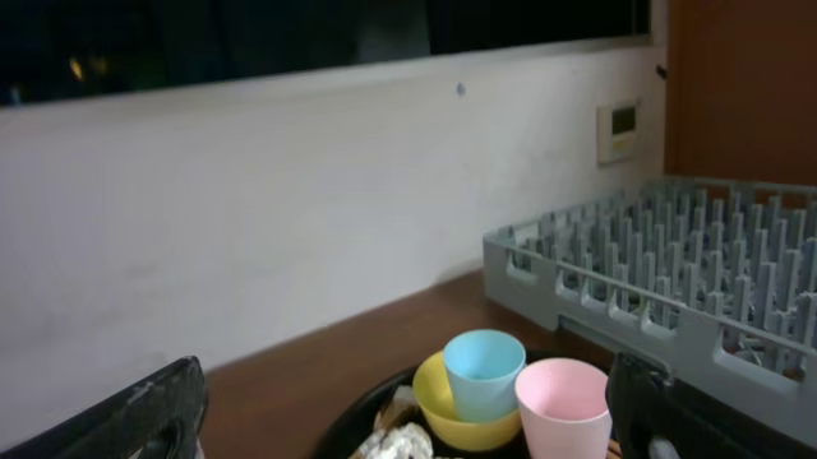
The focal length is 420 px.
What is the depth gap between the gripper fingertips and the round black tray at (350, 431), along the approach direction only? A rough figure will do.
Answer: 22 centimetres in the pointing direction.
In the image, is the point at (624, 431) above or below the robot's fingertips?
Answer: In the image, the point at (624, 431) is below the robot's fingertips.
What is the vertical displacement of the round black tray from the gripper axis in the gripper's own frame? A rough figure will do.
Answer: 30 centimetres down in the tool frame.
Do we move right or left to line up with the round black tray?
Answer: Confirmed: left.
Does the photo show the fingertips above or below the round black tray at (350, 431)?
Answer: The fingertips appear above the round black tray at (350, 431) in the photo.
